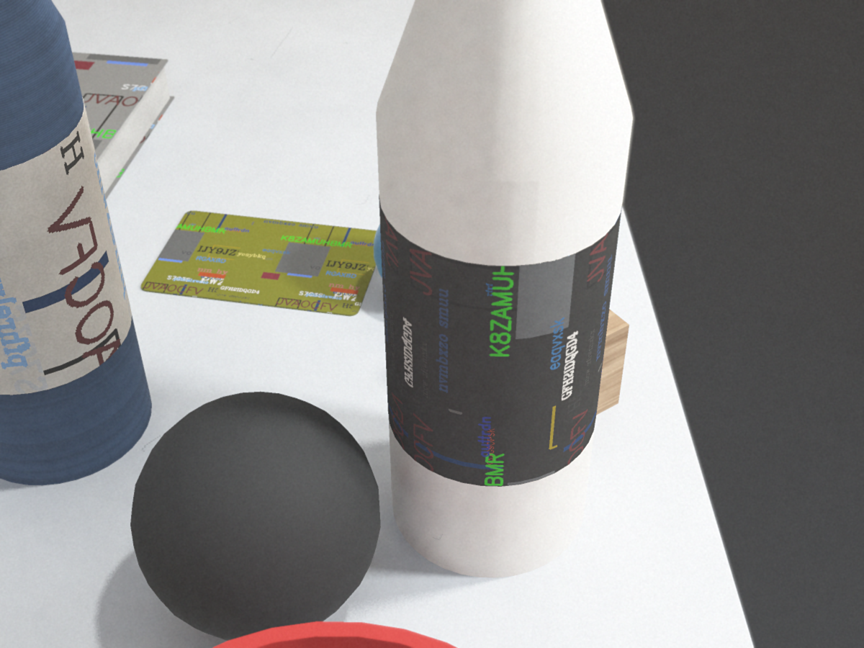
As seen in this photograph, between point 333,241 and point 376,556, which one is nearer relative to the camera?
point 376,556

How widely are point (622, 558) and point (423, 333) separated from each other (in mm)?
106

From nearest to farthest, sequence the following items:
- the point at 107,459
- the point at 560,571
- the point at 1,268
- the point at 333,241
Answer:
1. the point at 1,268
2. the point at 560,571
3. the point at 107,459
4. the point at 333,241

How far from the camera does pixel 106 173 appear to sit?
48.7cm

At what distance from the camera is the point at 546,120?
0.798 feet

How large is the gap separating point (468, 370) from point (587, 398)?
40mm

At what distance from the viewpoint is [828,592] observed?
4.039 feet

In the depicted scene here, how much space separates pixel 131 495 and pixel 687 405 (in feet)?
3.826

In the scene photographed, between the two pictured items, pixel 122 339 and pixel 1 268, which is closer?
pixel 1 268

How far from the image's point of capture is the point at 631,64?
213.6 cm

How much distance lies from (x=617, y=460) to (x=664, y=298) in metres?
1.271

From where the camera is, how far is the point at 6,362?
33.0 centimetres

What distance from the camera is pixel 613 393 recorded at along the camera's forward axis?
0.386 metres

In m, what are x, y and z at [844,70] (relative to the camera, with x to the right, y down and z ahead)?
(0.759, -0.466, 2.113)

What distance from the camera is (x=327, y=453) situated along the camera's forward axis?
11.55 inches

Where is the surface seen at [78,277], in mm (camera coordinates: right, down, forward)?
(-100, -13, 327)

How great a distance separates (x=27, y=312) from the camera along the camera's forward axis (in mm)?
321
